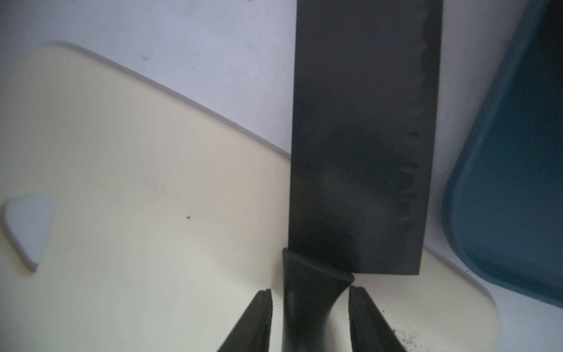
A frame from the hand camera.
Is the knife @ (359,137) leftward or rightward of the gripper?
right

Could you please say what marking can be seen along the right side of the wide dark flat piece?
There is a row of small scalloped dimples along it.

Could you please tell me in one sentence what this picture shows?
A gripper is at the dark handle of what looks like a broad, black-bladed knife, lying over a cream-coloured board beside part of a blue tray-like object.

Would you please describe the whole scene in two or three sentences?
A cream-coloured board with rounded corners lies on a pale surface, with what looks like a wide, dark-bladed knife lying across it. The dark tips of a gripper are at the bottom, on either side of the handle. Part of a dark blue object with a rounded corner, perhaps a tray, is visible on the right.

